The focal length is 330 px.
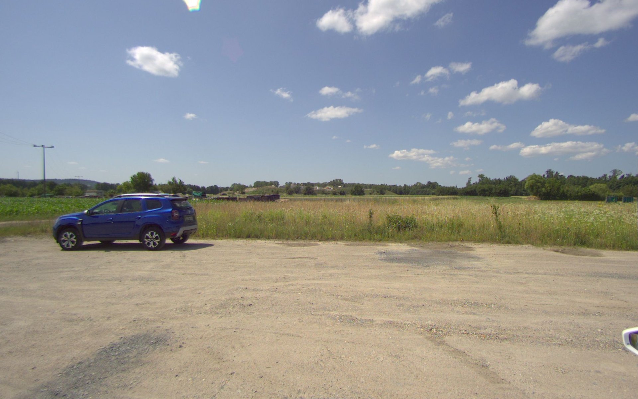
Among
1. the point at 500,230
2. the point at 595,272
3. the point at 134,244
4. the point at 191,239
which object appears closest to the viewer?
the point at 595,272

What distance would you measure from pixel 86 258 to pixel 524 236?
13724mm

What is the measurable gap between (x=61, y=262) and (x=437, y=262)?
28.9 ft

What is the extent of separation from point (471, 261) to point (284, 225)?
7.52 meters

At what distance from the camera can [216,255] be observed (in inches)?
328

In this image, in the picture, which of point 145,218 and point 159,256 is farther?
point 145,218

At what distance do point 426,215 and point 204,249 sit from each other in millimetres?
10491

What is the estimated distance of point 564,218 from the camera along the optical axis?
1326 cm

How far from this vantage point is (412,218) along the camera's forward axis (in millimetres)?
13489

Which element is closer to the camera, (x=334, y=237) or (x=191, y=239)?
(x=191, y=239)

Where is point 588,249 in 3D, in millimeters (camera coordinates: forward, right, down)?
(10263, 8366, 1435)

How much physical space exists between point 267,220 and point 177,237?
364 centimetres

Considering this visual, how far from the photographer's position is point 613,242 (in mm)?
10938

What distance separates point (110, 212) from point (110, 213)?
4cm

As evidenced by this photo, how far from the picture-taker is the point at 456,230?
12.7 metres

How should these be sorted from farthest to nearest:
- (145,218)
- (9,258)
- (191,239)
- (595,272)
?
1. (191,239)
2. (145,218)
3. (9,258)
4. (595,272)

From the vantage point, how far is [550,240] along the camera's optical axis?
11.5m

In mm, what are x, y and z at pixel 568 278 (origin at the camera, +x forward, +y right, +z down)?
(6513, 4909, 1455)

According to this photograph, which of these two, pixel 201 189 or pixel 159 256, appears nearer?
pixel 159 256

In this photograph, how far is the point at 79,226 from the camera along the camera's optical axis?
1001 centimetres

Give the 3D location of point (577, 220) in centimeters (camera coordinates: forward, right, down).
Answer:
(1222, 956, 68)

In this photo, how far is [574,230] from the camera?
454 inches

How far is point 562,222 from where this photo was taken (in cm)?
1233
